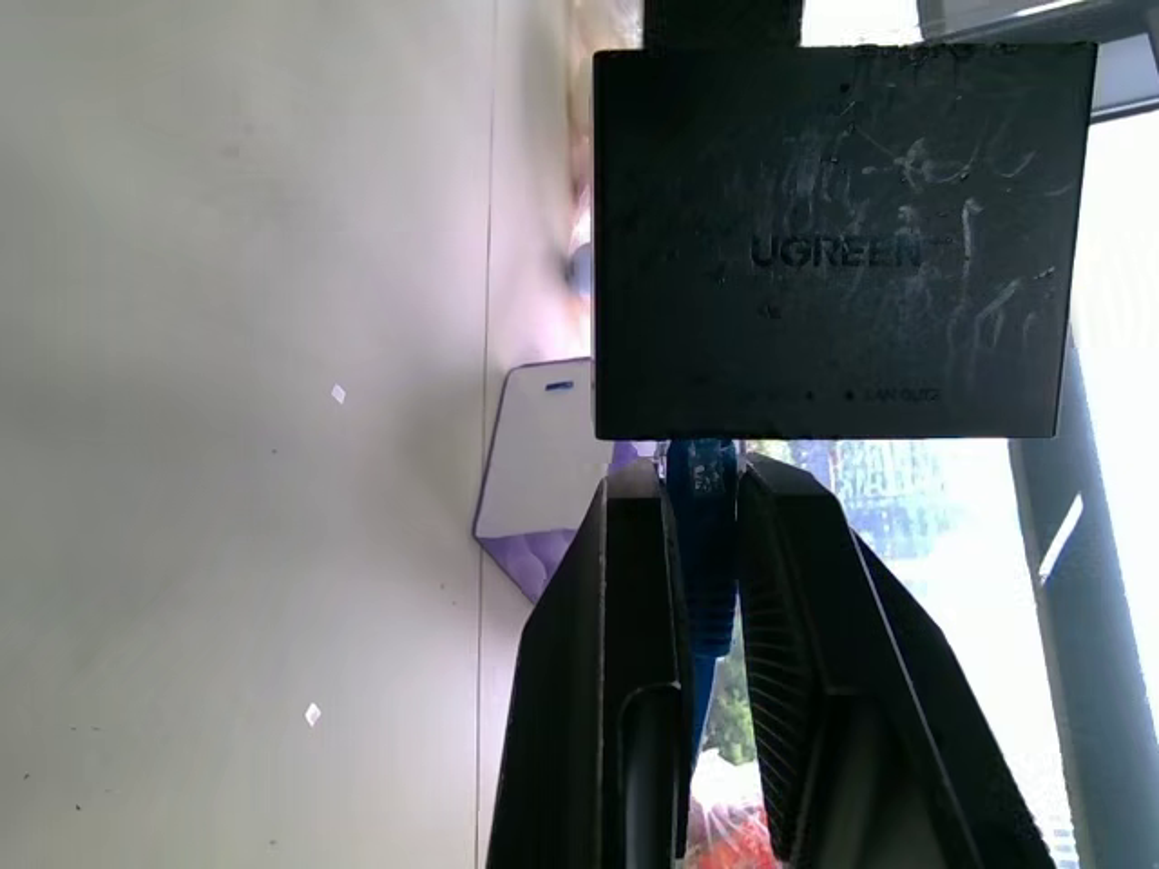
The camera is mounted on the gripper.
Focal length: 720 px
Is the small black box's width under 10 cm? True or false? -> True.
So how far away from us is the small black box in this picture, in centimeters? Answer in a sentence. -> Relative to the camera, the small black box sits at a depth of 7.6 cm.
